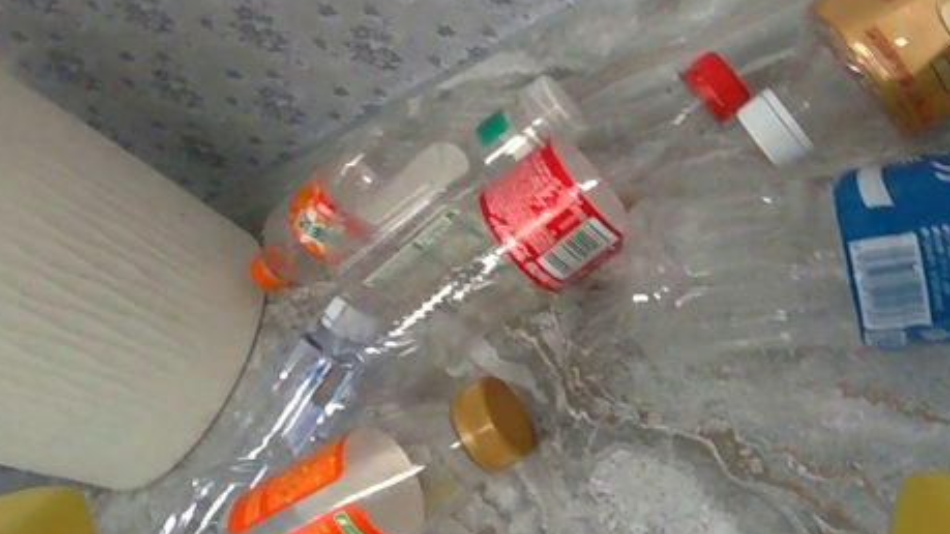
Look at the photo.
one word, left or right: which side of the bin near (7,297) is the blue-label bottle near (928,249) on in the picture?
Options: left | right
right
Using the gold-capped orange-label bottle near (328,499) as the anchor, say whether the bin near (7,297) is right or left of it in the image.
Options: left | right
left
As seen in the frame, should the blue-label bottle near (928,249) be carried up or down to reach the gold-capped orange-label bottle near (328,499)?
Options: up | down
down
